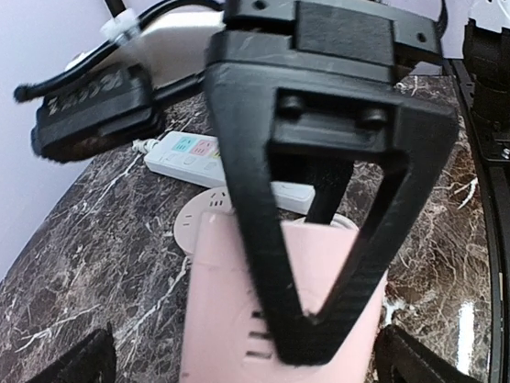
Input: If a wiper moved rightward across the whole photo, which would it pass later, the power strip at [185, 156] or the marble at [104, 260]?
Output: the power strip
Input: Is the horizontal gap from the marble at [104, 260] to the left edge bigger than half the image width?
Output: no
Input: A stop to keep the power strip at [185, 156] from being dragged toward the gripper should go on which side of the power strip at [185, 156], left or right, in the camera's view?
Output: right
